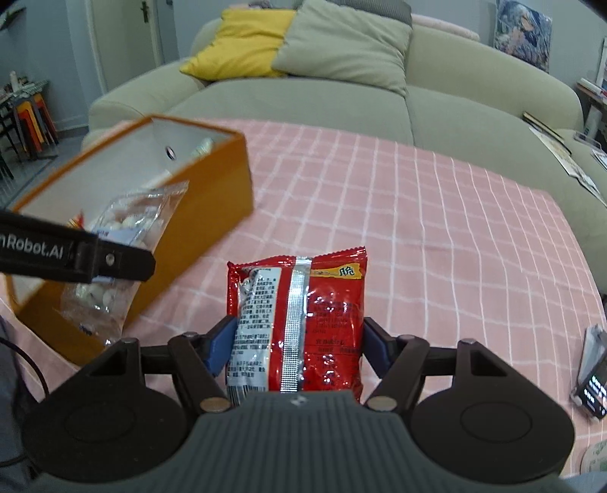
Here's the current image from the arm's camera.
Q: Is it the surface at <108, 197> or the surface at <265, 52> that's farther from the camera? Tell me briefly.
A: The surface at <265, 52> is further away.
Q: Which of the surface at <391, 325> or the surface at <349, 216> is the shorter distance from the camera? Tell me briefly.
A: It looks like the surface at <391, 325> is nearer.
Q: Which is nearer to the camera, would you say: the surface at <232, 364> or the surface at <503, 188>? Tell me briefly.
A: That's the surface at <232, 364>.
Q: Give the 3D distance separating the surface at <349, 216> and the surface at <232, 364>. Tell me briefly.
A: The distance is about 277 mm.
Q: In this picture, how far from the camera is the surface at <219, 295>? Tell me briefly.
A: Close to 280 mm.
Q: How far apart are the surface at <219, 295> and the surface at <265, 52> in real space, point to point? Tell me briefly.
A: Roughly 884 mm.
